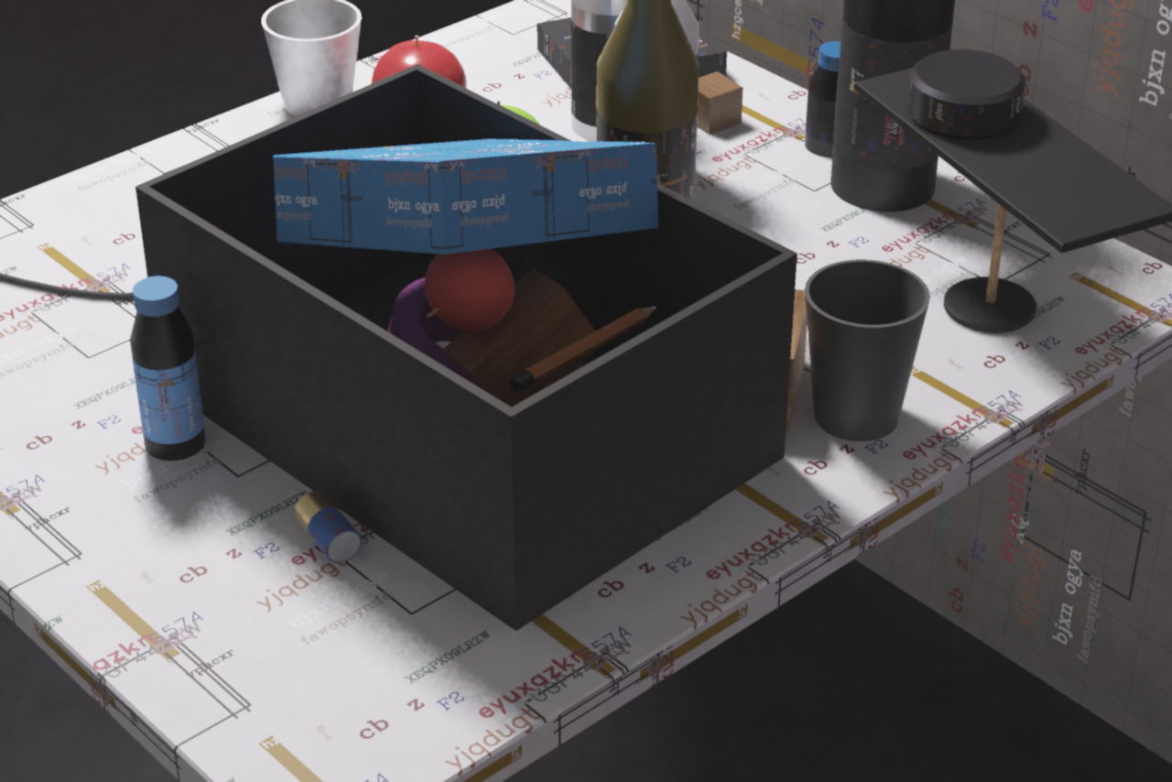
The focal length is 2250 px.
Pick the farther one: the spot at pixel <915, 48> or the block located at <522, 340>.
The spot at pixel <915, 48>
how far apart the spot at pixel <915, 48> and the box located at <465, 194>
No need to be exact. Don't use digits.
Fifty-one centimetres
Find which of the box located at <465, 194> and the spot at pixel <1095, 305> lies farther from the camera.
The spot at pixel <1095, 305>
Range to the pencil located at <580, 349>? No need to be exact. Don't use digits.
One hundred fifty centimetres
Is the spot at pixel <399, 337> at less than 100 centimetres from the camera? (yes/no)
No
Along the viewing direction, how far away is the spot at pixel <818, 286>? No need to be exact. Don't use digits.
One hundred fifty-nine centimetres
